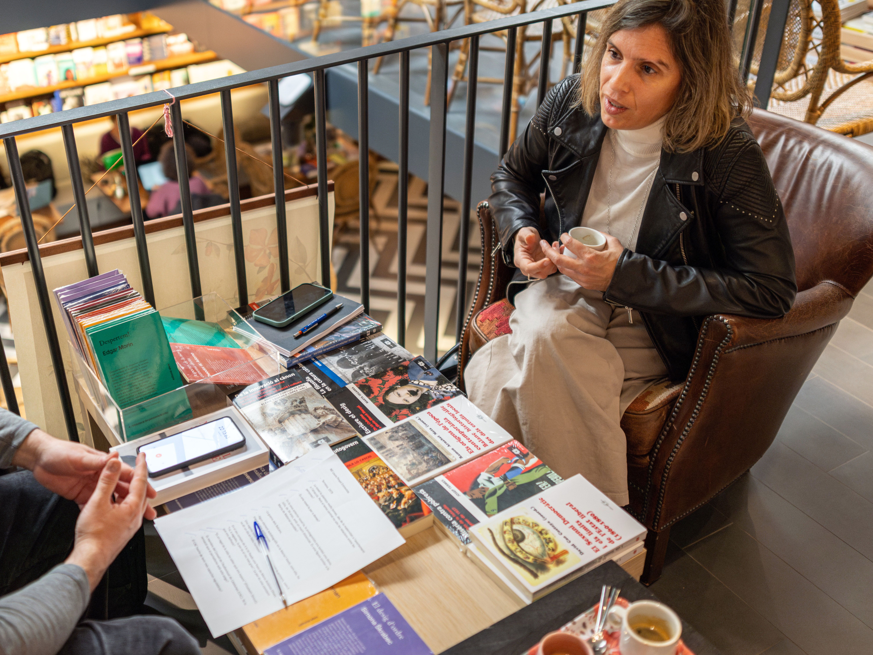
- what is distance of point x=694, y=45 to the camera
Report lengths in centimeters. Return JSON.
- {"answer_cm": 157.9}
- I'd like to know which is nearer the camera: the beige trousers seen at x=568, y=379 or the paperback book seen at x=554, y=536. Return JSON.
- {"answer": "paperback book"}
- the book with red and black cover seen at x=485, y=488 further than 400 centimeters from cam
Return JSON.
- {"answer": false}
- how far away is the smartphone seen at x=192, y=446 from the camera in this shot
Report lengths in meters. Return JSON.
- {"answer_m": 1.505}
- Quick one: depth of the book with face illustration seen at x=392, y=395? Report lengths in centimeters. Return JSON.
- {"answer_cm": 163.4}
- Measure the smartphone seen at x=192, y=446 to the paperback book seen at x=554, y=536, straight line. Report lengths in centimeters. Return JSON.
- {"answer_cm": 50.2}
